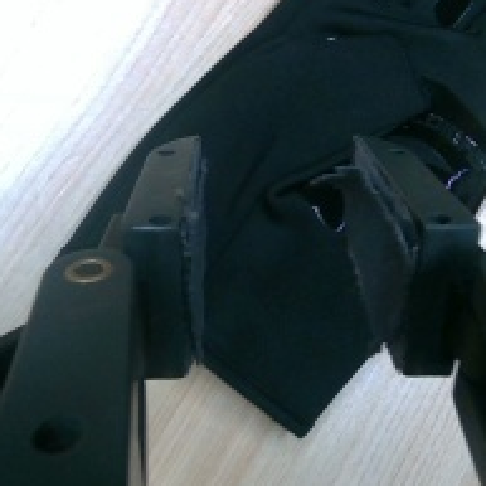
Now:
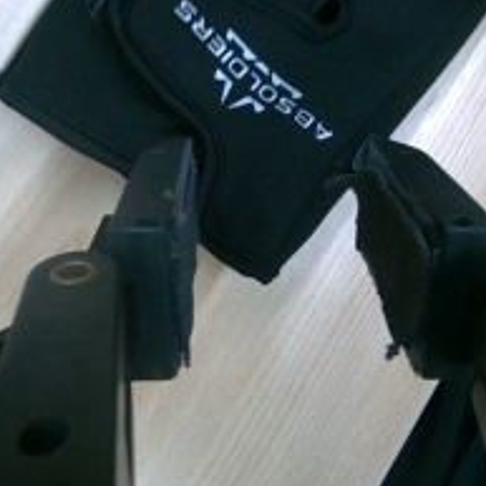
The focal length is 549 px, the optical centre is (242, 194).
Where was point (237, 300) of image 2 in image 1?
[283, 465]
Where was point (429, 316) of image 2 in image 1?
on the gripper
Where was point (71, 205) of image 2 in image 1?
hidden
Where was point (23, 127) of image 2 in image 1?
hidden
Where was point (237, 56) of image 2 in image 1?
moved
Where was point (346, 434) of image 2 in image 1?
out of view
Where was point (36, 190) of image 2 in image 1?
hidden
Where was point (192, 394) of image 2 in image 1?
out of view
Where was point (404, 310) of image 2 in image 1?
on the gripper
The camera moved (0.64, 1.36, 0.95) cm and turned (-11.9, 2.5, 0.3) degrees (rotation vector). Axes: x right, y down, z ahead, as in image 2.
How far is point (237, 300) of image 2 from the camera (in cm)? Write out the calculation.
Same point in image 1: (283, 465)
Lens distortion: small
Without the rotation = (283, 465) rotated by (11.9, -2.5, -0.3) degrees = (258, 334)
Parallax in y = 334 − 300 = 34 px
Pixels from centre = 334 − 194 = 140 px
Depth = (focal length × move down − pixels from centre × move ahead) / parallax = (549 × 1.36 − 140 × 0.95) / 34 = (746.64 − 133) / 34 = 613.64 / 34 = 18.0 cm
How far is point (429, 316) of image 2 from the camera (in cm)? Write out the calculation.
Same point in image 1: it moves with the camera, so can't triangulate
Estimated depth ≈ 8.1 cm
